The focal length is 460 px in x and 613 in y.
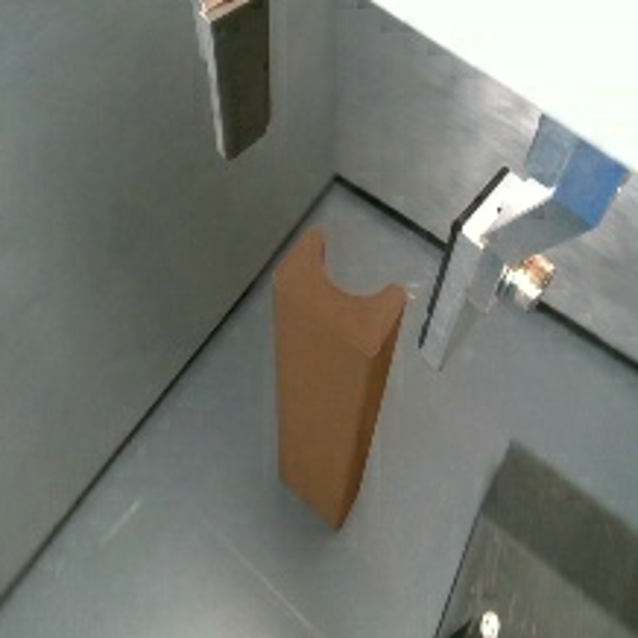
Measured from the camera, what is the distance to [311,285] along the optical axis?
18.0 centimetres

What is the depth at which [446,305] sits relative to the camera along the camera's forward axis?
0.389 ft

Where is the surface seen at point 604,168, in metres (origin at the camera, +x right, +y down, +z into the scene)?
(0.051, -0.020, 0.083)

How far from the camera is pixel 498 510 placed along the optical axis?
11.25 inches

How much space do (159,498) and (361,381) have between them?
17.5cm

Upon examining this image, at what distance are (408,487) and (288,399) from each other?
0.386 ft

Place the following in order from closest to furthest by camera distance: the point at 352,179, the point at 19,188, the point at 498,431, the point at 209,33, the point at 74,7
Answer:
the point at 209,33 → the point at 19,188 → the point at 74,7 → the point at 498,431 → the point at 352,179

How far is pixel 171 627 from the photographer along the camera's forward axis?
256mm

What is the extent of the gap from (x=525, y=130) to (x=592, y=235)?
0.262ft

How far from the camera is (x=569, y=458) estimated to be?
31.9 cm

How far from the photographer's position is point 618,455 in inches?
12.67

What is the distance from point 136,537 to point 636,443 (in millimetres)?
340

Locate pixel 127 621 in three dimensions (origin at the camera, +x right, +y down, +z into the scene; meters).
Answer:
(-0.109, 0.130, 0.256)

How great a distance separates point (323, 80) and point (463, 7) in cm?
36.1

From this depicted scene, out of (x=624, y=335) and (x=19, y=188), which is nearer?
(x=19, y=188)

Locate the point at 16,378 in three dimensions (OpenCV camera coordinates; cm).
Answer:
(-17.5, 2.6, 25.7)

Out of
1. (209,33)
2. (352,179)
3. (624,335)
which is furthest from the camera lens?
(352,179)

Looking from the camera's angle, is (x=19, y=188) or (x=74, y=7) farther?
(x=74, y=7)

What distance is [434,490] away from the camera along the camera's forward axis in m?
0.30

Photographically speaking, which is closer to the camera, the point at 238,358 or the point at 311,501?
the point at 311,501

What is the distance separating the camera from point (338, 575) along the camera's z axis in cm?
27.5

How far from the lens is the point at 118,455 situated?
300 millimetres
